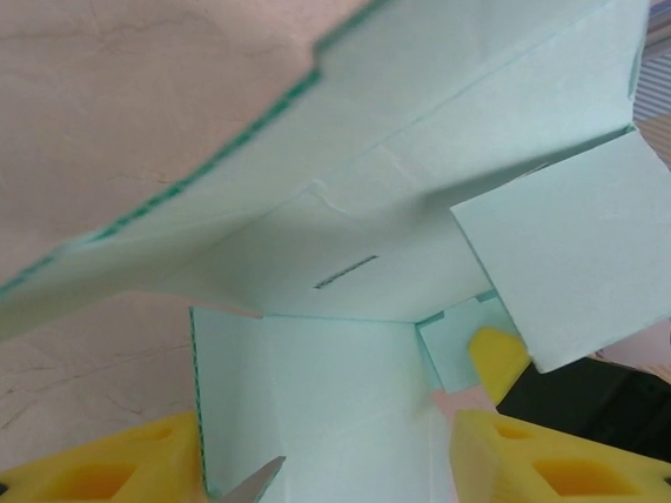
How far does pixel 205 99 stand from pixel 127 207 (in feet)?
0.259

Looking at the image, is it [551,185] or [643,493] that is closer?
[643,493]

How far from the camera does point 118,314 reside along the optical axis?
7.81 inches

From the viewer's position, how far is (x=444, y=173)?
0.094m

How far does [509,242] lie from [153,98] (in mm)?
201

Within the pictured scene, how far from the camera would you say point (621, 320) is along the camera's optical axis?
0.085 metres

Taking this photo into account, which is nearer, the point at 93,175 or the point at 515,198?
the point at 515,198

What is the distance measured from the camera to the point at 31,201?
0.183 metres

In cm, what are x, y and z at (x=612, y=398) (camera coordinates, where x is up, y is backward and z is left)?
(-6.2, -19.1, -11.6)

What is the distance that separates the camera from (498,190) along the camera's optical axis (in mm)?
95

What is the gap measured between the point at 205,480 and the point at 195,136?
0.643ft

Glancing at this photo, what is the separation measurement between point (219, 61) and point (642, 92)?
2.258ft

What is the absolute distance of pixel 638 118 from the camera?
690 millimetres

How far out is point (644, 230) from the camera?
0.088m

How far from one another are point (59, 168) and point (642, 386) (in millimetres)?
261

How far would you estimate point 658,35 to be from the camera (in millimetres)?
664

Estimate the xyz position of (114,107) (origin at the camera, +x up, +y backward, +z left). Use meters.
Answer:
(0.068, -0.215, 0.104)

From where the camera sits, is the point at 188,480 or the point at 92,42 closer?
the point at 188,480

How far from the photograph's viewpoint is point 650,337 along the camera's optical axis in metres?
0.634

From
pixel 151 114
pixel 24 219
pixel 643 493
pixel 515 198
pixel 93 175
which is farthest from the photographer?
pixel 151 114

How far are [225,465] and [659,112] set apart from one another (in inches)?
31.52

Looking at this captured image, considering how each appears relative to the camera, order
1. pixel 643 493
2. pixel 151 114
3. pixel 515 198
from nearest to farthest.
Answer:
1. pixel 643 493
2. pixel 515 198
3. pixel 151 114

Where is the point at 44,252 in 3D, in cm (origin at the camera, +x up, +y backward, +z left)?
(0.0, -18.3, 11.7)
